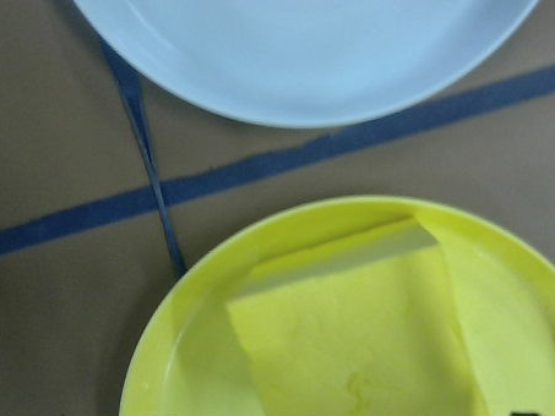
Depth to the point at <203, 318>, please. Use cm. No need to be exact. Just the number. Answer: 22
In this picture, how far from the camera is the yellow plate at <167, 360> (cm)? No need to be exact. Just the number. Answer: 22
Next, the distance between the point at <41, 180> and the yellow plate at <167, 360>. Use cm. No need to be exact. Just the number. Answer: 9
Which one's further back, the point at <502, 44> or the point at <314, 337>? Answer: point at <502, 44>
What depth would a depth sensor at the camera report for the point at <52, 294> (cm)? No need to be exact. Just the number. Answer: 23
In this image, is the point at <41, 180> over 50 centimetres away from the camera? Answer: no
